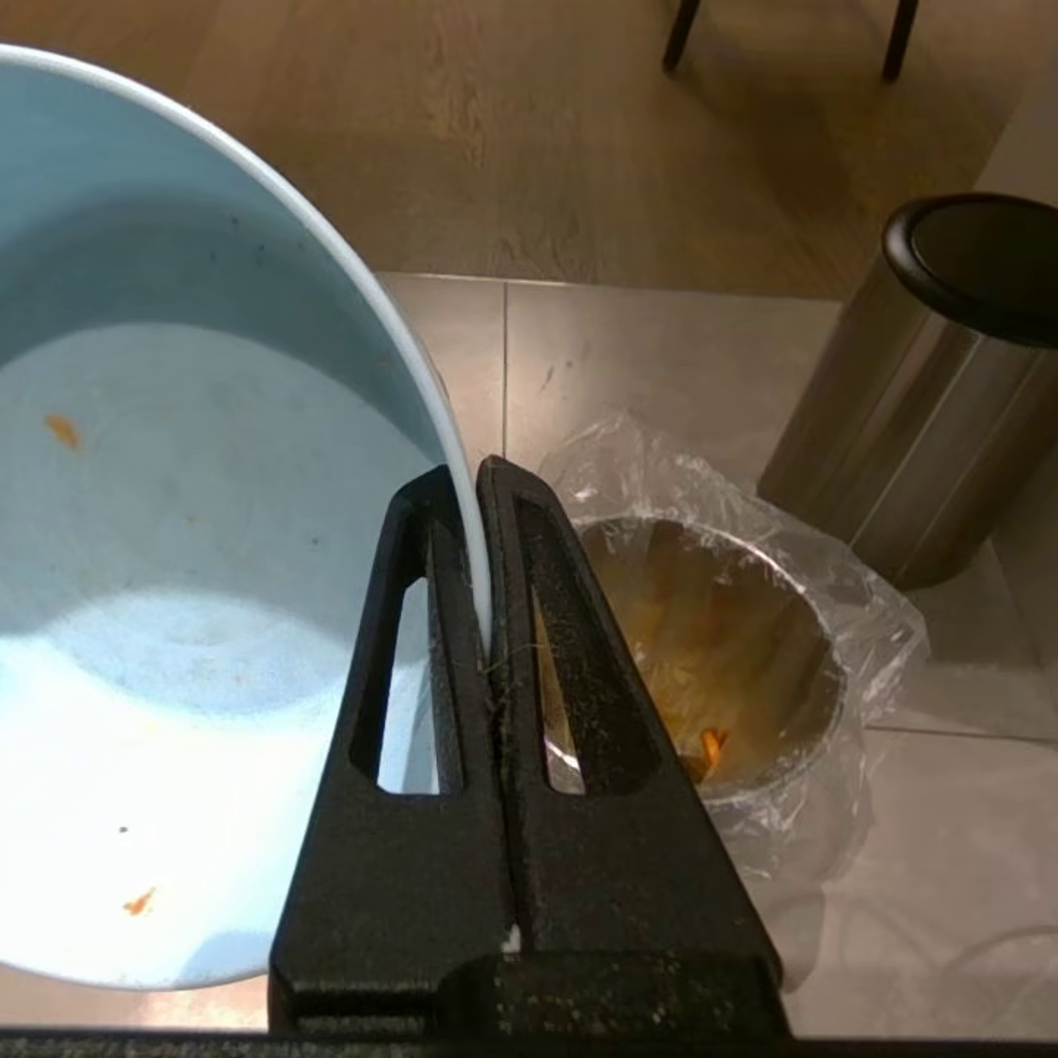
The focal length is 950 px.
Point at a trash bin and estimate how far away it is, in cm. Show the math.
Pixel: (995, 313)
Edges: (846, 307), (1051, 443)
Apparent size = sqrt((1051 - 846)**2 + (443 - 307)**2) = 246 px
Physical size ~ 20.2 cm
Distance from the camera = focal length * physical size / apparent size = 950 * 20.2 / 246 = 78.0 cm
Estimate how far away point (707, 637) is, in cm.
62.7
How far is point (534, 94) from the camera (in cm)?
161.4
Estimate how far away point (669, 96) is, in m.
1.62
